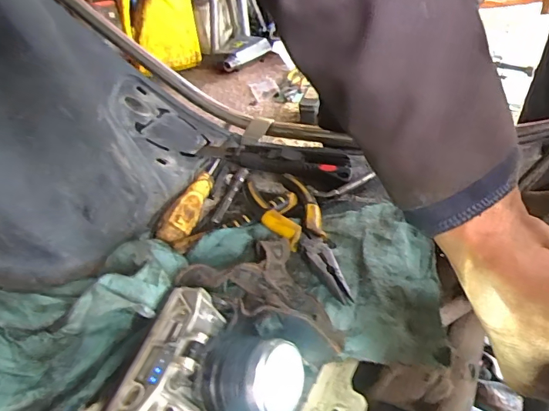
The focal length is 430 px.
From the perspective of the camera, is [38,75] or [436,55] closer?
[436,55]

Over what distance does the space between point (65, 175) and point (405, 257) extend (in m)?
0.278

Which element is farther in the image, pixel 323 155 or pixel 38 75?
pixel 323 155

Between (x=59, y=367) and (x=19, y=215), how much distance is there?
0.131 meters

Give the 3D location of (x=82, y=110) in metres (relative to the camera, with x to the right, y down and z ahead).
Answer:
(-0.159, -0.080, 0.400)

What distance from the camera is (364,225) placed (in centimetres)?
35.2

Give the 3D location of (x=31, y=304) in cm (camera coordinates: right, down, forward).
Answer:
(-15.1, 6.3, 29.8)

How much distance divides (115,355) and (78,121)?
0.199 m

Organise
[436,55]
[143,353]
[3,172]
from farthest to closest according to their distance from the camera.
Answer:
[3,172]
[143,353]
[436,55]

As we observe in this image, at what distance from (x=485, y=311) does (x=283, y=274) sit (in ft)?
0.509

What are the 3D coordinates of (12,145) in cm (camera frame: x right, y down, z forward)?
(-18.9, -4.4, 35.3)

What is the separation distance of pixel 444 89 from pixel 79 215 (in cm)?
31.0

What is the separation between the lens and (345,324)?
0.938 feet

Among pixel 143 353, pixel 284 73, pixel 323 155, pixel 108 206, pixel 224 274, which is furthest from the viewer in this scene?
pixel 284 73

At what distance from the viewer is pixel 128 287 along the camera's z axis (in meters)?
0.274

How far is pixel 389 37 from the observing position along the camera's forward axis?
0.197 m

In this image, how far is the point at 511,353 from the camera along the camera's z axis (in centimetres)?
21.0

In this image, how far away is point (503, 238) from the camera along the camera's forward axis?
0.681ft

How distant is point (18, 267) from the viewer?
0.381 meters

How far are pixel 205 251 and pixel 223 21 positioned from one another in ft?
5.095

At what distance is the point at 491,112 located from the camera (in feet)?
0.680

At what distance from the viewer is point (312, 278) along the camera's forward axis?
12.88 inches

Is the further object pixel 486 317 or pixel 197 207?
pixel 197 207
